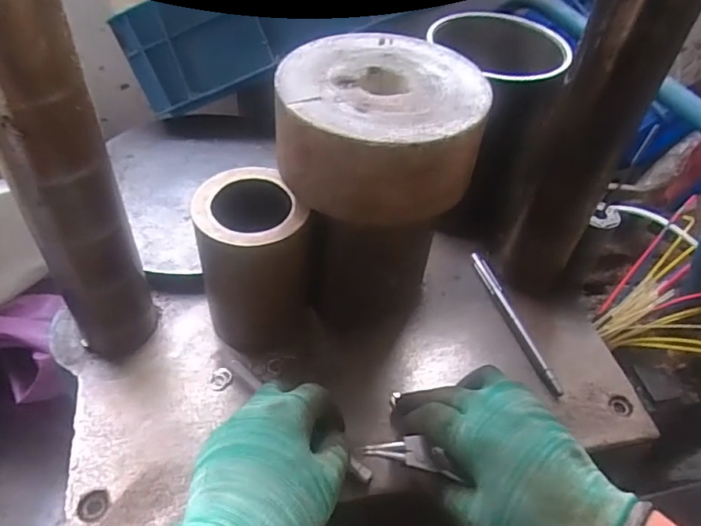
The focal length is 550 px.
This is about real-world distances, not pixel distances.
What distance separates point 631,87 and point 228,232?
12.06 inches

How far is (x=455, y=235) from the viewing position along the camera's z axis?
58.0cm

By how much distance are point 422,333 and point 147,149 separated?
1.228 feet

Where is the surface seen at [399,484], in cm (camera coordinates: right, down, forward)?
(3.6, 16.3, 40.8)

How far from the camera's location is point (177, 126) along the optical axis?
658 mm

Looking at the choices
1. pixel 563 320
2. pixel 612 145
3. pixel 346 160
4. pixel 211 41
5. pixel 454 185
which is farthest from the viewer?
pixel 211 41

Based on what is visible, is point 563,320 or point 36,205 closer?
point 36,205

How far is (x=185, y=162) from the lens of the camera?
2.036ft

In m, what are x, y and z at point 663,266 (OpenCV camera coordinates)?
(0.344, 0.004, 0.617)

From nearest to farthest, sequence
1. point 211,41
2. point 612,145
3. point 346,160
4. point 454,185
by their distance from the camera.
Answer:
point 346,160 → point 454,185 → point 612,145 → point 211,41

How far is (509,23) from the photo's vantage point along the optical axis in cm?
53.8

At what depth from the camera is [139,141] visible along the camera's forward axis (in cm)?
63.3

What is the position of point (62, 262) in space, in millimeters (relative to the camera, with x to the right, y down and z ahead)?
(-206, 0, 391)

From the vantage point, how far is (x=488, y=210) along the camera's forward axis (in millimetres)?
568

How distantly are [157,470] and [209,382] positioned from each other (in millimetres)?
78

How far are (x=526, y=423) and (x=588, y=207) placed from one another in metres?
0.209

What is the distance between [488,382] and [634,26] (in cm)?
26.3

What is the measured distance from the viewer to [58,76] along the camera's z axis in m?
0.302

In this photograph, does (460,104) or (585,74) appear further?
(585,74)

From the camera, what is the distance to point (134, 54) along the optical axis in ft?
2.016

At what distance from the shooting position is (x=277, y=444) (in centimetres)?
33.8

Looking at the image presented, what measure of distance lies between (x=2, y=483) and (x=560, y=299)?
81.9 cm
